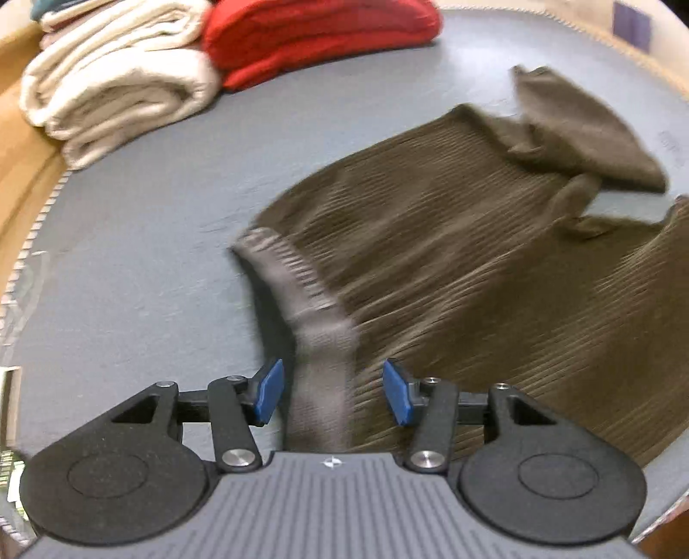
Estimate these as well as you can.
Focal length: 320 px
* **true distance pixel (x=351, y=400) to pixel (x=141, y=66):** 82 cm
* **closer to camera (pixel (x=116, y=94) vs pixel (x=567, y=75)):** pixel (x=567, y=75)
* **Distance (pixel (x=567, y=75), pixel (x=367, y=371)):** 83 cm
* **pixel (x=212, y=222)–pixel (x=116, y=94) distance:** 60 cm
